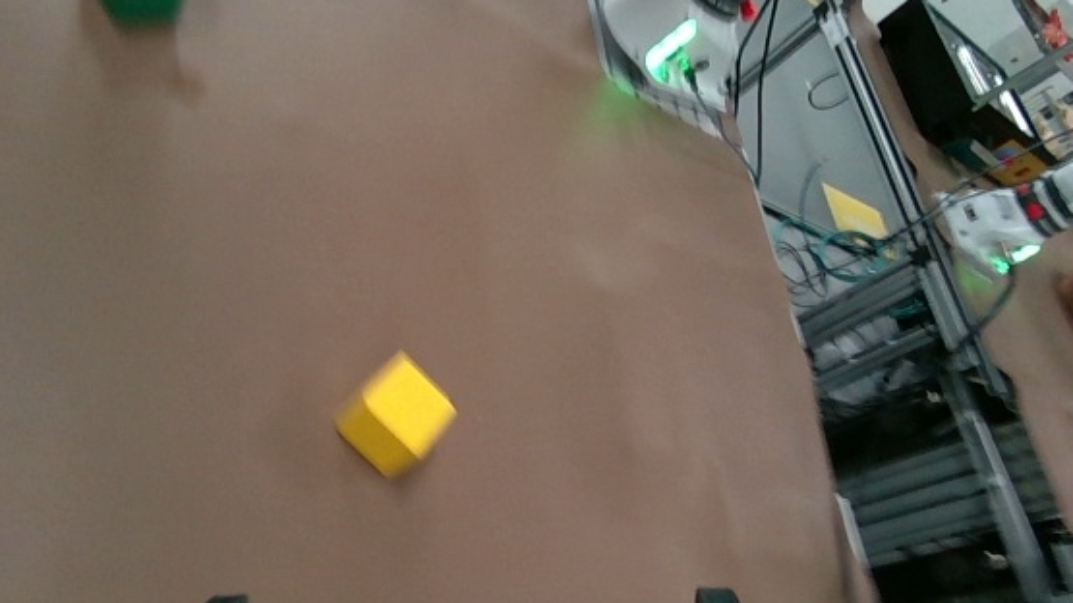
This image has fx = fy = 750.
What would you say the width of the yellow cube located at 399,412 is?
around 2.6 in
